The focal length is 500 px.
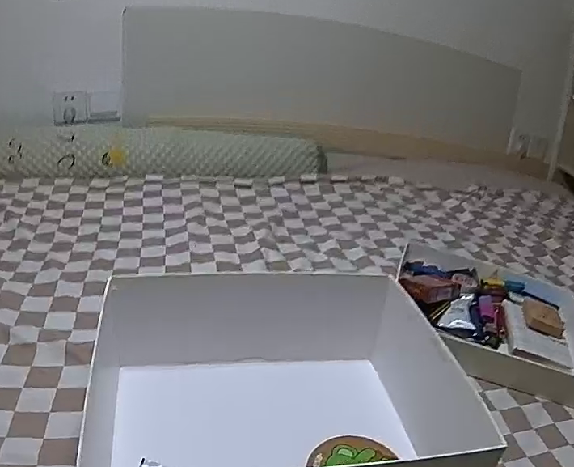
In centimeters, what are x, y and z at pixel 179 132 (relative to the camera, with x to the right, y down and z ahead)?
(-25.0, -25.2, 117.9)

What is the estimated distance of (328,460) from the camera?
420 millimetres

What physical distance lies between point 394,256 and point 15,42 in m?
0.993

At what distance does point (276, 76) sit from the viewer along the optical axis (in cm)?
126.3

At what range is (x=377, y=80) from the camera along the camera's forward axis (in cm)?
133.7

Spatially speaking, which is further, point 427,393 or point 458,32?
point 458,32

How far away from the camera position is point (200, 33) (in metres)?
1.167

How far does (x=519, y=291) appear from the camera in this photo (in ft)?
2.551

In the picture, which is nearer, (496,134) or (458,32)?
(458,32)

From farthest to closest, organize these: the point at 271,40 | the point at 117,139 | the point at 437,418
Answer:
the point at 271,40
the point at 117,139
the point at 437,418

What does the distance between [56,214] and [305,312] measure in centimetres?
58.2

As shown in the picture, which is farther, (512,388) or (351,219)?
(351,219)

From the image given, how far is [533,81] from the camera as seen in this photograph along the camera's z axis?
1453mm

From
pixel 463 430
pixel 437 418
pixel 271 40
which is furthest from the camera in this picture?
pixel 271 40

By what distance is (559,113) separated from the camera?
1.526 metres

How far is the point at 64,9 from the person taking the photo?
1.047m

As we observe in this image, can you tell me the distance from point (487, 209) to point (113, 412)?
1.054m

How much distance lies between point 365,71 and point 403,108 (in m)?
0.157

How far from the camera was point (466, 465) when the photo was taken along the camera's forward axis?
1.031 feet

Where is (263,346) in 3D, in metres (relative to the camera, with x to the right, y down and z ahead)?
(-0.025, 0.125, 0.547)

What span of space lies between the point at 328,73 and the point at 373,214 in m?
0.465

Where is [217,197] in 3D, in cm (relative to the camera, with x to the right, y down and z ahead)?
(-14.2, -7.7, 103.2)

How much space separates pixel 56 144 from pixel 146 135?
214mm
